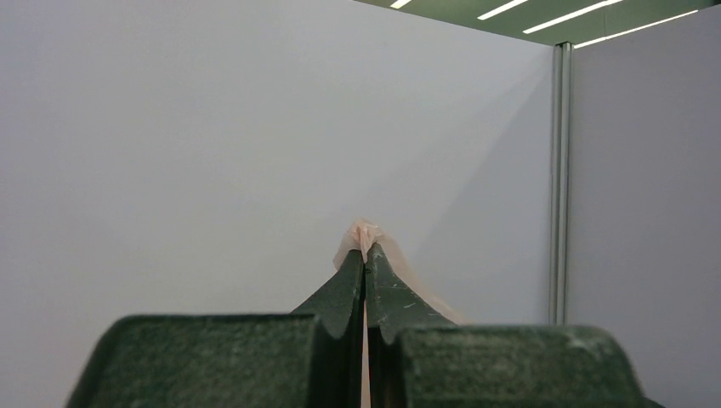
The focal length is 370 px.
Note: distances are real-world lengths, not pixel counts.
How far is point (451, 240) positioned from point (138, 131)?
540 mm

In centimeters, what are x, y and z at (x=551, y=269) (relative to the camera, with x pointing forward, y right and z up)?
(88.0, 44.5, -15.9)

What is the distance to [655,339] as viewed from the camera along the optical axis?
32mm

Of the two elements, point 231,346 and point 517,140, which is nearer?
point 231,346

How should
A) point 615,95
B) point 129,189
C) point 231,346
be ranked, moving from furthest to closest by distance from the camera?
point 615,95, point 129,189, point 231,346

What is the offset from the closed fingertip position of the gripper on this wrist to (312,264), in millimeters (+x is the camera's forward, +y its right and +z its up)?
(414, -83, -74)

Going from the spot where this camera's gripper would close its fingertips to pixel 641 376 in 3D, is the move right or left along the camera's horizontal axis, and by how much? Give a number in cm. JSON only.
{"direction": "right", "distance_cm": 2.3}

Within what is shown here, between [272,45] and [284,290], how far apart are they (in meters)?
0.350

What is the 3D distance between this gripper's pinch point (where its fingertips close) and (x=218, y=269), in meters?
0.401

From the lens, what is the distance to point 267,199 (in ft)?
1.709

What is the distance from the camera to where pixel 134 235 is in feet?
1.441

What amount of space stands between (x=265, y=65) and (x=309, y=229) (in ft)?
0.797

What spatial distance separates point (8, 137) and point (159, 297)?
23.2 centimetres

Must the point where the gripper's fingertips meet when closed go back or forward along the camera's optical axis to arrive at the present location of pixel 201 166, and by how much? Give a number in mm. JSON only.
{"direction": "forward", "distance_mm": 326}

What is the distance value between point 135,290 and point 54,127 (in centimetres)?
20.3

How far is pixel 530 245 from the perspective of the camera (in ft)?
2.741

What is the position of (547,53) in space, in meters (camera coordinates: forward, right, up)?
(0.807, 0.400, 0.332)

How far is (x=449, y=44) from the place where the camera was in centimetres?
66.7

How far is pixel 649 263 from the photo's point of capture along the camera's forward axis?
2.401 feet

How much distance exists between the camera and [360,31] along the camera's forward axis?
22.74 inches

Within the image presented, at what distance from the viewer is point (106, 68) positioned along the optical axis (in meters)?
0.420

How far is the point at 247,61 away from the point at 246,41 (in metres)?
0.027

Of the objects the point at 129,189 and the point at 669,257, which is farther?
the point at 669,257

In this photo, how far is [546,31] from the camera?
11.211 ft

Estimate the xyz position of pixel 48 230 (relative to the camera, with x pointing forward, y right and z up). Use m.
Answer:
(0.397, -0.347, -0.029)

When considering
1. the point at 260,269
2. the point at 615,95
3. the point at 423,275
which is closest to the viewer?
the point at 260,269
